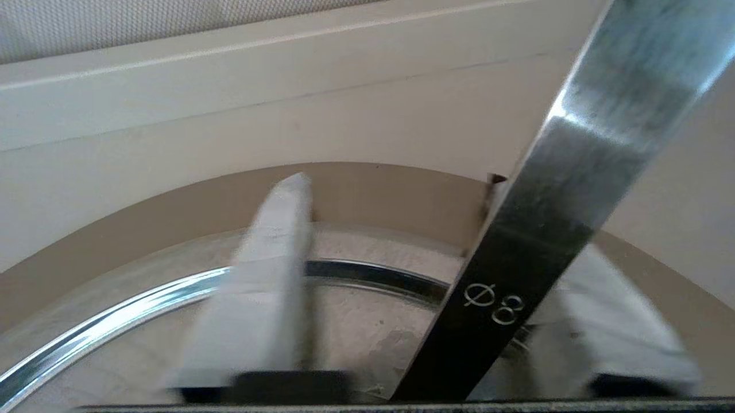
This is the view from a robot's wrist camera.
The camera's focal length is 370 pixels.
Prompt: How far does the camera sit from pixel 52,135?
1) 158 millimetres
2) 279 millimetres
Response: 1

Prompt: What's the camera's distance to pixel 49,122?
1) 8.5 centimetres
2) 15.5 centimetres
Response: 2

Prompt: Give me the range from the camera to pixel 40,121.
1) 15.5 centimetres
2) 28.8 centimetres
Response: 1

